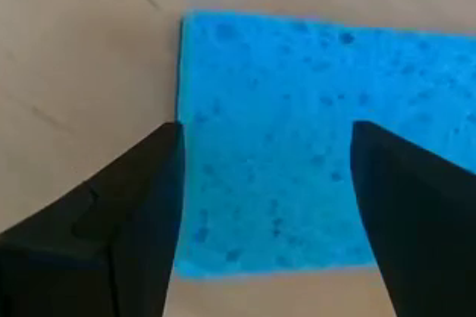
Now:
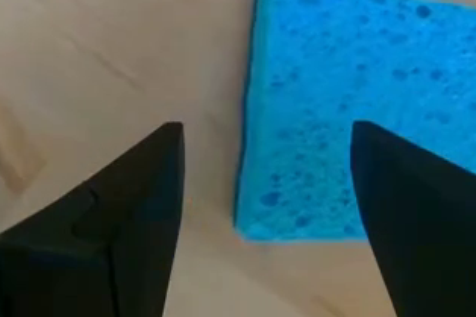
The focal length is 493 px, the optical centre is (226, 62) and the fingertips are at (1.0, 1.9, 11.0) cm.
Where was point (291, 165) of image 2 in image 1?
[219, 199]
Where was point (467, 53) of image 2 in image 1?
[393, 76]
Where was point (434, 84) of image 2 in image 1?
[361, 108]
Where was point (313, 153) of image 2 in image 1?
[241, 186]
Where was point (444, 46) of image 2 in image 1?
[369, 70]
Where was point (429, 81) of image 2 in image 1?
[356, 105]
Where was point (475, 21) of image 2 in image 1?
[399, 45]
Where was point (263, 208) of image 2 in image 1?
[192, 245]
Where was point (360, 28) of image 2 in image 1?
[282, 58]
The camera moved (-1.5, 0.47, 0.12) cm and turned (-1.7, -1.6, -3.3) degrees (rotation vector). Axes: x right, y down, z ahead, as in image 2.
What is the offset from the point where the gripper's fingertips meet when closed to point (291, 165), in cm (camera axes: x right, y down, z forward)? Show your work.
In image 1: (219, 199)
Lens distortion: small
Without the rotation = (219, 199) rotated by (1.7, 1.6, 3.3) degrees = (225, 183)
Disparity in x = 225 - 291 = -66 px
Pixels from centre = 225 - 226 = -1 px
Depth = (focal length * move right - pixels from centre * move ahead) / disparity = (493 * (-1.5) - (-1) * 0.12) / (-66) = (-739.5 - (-0.12)) / (-66) = -739.38 / (-66) = 11.2 cm
Right of the camera = (x - centre x) * depth / focal length = (291 - 226) * 11.2 / 493 = 1.5 cm
Down from the camera = (y - centre y) * depth / focal length = (165 - 62) * 11.2 / 493 = 2.3 cm
From the fingertips = (right, down, depth) - fingertips = (1.5, 2.3, 11.2) - (1.0, 1.9, 11.0) = (0.5, 0.4, 0.2) cm
Would the fingertips close on that exact spot? yes
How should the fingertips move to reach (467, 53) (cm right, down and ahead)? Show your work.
In image 1: (393, 76)
Lens distortion: small
Without the rotation = (393, 76) rotated by (1.7, 1.6, 3.3) degrees = (408, 72)
Disparity in x = 408 - 467 = -59 px
Pixels from centre = 408 - 226 = 182 px
Depth = (focal length * move right - pixels from centre * move ahead) / disparity = (493 * (-1.5) - 182 * 0.12) / (-59) = (-739.5 - 21.84) / (-59) = -761.34 / (-59) = 12.9 cm
Right of the camera = (x - centre x) * depth / focal length = (467 - 226) * 12.9 / 493 = 6.3 cm
Down from the camera = (y - centre y) * depth / focal length = (53 - 62) * 12.9 / 493 = -0.2 cm
From the fingertips = (right, down, depth) - fingertips = (6.3, -0.2, 12.9) - (1.0, 1.9, 11.0) = (5.3, -2.1, 1.9) cm
Would the fingertips close on that exact spot? no
